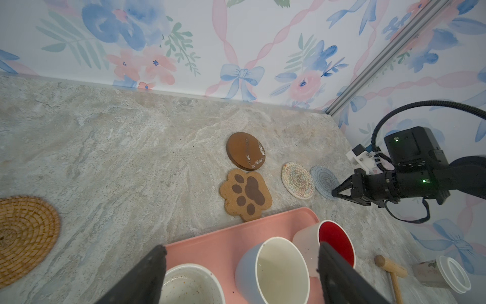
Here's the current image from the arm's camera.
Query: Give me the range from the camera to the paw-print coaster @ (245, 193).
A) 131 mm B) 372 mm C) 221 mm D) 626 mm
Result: B) 372 mm
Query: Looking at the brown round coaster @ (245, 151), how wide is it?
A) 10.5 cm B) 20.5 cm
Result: A) 10.5 cm
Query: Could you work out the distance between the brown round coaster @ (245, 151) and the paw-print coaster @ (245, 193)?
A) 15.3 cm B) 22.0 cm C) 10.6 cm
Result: C) 10.6 cm
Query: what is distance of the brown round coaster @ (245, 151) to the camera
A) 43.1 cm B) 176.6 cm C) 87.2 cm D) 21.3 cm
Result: A) 43.1 cm
